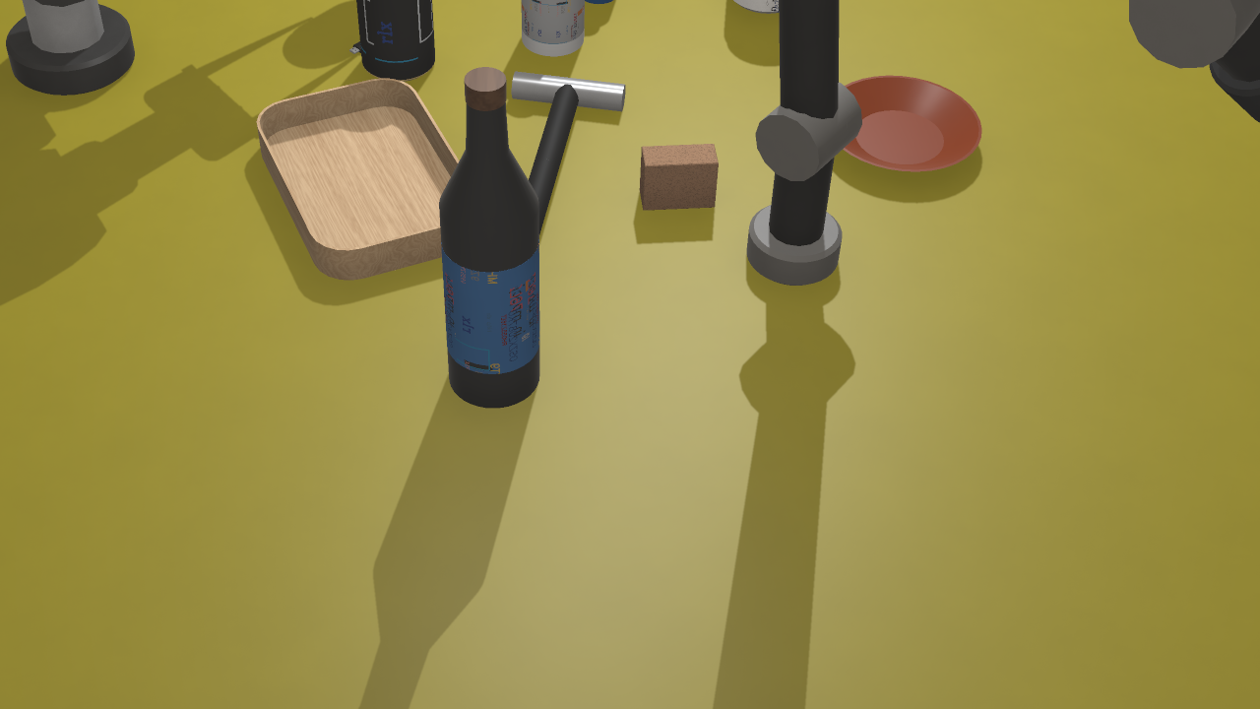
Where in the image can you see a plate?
(912,124)

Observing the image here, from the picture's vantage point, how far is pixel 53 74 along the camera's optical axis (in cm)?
168.2

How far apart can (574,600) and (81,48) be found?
807 millimetres

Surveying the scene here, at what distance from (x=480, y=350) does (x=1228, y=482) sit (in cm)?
60.8

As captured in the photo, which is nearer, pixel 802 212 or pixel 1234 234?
pixel 802 212

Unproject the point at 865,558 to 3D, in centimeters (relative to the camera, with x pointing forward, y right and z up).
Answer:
(132.2, 18.0, -15.6)

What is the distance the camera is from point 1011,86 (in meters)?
1.768

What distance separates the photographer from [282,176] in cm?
157.0

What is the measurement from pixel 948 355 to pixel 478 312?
1.362 ft

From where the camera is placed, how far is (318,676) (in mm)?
1229

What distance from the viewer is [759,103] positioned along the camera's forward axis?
1.732m

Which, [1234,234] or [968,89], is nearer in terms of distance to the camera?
[1234,234]

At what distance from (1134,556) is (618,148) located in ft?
2.081

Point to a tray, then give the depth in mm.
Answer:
[359,175], 1626 mm

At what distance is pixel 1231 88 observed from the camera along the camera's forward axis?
3.422ft

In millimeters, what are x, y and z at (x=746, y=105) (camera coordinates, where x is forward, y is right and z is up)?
(1729, 117, 248)

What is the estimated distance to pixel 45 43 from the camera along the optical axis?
1690mm

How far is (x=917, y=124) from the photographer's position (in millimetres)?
1710

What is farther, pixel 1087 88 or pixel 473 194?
pixel 1087 88
